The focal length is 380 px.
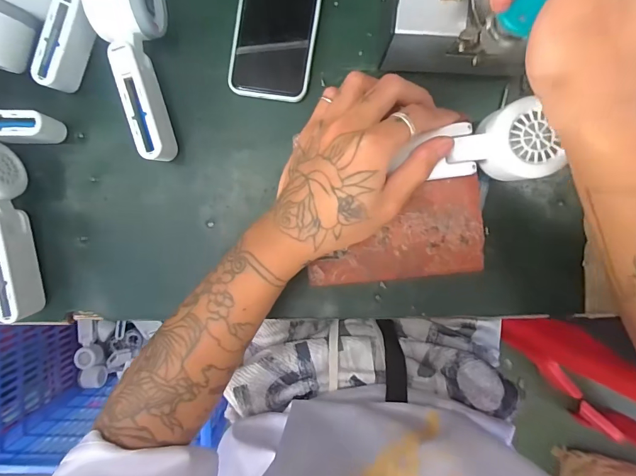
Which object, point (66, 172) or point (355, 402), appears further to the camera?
point (355, 402)

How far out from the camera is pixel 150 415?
11.39 inches

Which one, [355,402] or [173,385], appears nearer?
[173,385]

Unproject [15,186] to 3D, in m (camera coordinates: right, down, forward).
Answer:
(-0.285, -0.048, 0.338)

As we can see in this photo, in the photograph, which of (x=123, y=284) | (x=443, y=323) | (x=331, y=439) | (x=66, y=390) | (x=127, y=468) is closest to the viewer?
(x=127, y=468)

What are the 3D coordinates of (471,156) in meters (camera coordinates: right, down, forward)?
(0.115, -0.063, 0.299)

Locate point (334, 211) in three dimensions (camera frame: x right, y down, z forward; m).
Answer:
(0.010, -0.019, 0.261)

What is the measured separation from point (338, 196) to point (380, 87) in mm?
85

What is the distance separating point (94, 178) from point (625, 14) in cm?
39.6

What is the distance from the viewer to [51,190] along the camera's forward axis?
1.182 ft

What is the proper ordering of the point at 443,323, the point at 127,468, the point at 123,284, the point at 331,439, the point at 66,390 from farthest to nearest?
the point at 66,390
the point at 443,323
the point at 123,284
the point at 331,439
the point at 127,468

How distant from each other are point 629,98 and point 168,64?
34.2 centimetres

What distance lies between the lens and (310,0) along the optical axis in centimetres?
33.7

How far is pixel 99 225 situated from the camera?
0.370 m

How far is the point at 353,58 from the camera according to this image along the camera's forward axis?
350 millimetres

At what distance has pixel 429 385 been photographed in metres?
0.482

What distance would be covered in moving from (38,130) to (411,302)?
14.58 inches

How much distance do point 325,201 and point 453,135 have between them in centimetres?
11.0

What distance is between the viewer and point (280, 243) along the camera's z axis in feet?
0.901

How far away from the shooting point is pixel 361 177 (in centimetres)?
25.2

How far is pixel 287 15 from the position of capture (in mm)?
339

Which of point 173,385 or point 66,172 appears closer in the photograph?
point 173,385

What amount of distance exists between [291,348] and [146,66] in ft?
1.211
